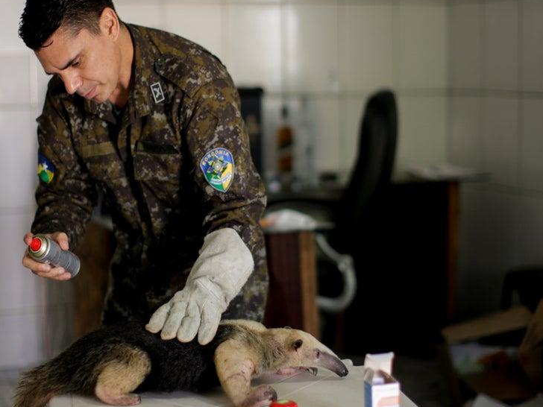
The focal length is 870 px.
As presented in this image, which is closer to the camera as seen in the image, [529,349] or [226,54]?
[529,349]

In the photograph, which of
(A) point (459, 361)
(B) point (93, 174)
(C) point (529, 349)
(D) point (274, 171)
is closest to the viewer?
(B) point (93, 174)

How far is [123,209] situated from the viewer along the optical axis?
2109mm

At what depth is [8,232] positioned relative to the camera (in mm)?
3985

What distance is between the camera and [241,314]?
2.08 m

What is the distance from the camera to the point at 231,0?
425cm

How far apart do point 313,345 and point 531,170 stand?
255cm

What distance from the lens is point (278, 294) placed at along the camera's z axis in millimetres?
3176

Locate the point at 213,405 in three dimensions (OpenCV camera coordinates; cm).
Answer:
(-11, 37, 160)

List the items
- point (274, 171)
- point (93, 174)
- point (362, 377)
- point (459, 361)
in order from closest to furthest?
point (362, 377) < point (93, 174) < point (459, 361) < point (274, 171)

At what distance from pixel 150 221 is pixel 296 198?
5.68 ft

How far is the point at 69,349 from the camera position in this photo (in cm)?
169

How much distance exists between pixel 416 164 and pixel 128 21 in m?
1.69

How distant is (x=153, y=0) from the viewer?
413 centimetres

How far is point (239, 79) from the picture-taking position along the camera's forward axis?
171 inches

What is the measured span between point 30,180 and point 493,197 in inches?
87.7

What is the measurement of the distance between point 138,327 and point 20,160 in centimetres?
249

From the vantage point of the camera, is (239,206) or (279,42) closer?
(239,206)

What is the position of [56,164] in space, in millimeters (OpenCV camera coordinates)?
(-530, -96, 2135)

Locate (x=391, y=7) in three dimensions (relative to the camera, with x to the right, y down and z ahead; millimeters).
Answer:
(624, -1014, 4502)

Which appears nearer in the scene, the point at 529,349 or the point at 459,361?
the point at 529,349

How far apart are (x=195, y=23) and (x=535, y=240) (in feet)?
6.22

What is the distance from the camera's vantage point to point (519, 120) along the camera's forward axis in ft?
13.3
